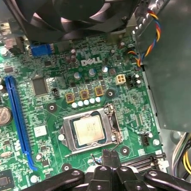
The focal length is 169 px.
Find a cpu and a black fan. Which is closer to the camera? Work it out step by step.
Cpu: pixel (88, 128), depth ≈ 20.4 cm
Black fan: pixel (68, 16), depth ≈ 12.8 cm
Comparison: 12.8 < 20.4
Closer to the camera: black fan
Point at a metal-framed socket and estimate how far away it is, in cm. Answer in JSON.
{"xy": [67, 139], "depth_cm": 20.3}
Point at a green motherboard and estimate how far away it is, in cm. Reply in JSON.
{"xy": [52, 109], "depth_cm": 20.6}
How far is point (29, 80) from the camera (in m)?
0.205
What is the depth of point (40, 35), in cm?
14.6
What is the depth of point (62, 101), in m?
0.208
